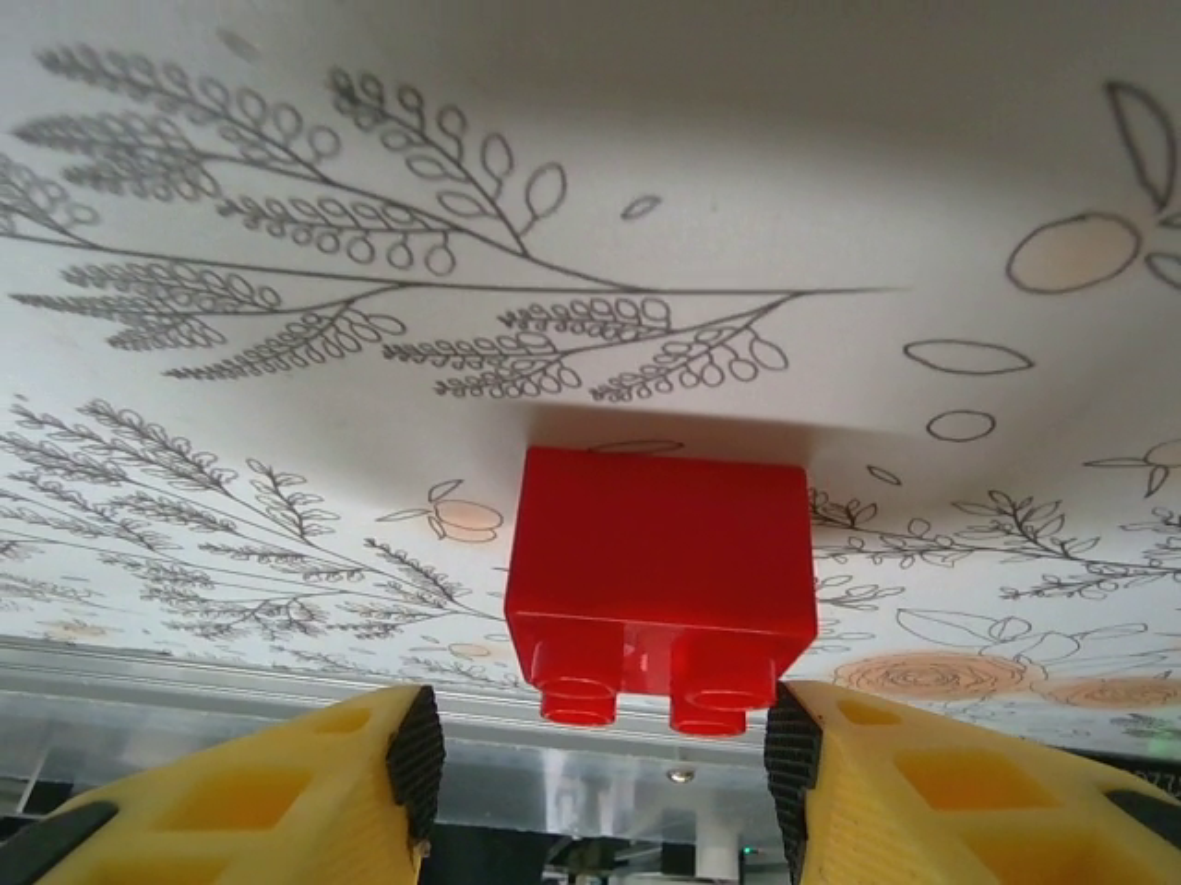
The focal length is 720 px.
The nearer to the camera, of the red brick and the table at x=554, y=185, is the table.
